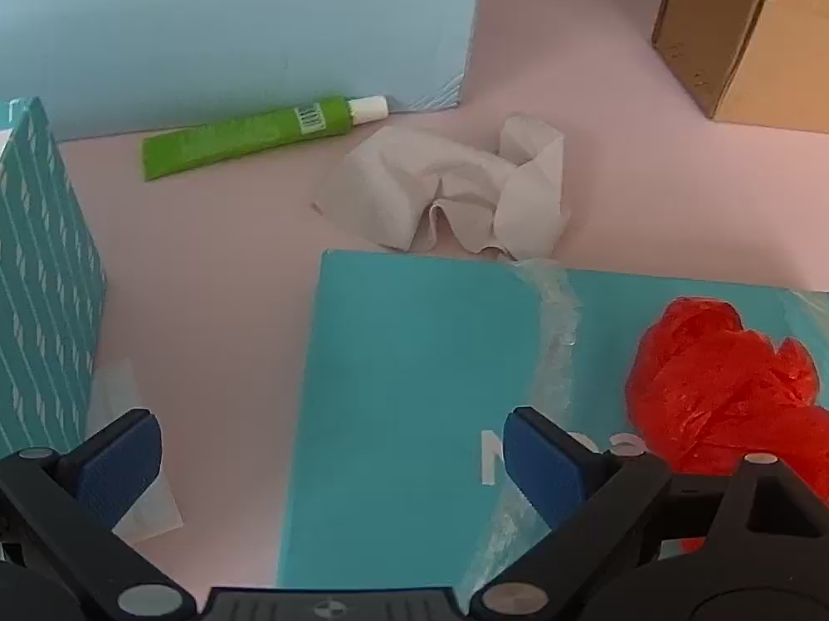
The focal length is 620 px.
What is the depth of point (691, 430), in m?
0.177
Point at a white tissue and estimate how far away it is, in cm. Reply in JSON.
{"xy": [500, 202], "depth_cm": 32.7}
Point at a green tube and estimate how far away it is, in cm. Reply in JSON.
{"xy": [215, 143], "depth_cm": 36.5}
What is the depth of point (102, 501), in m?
0.102
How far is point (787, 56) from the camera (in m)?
0.350
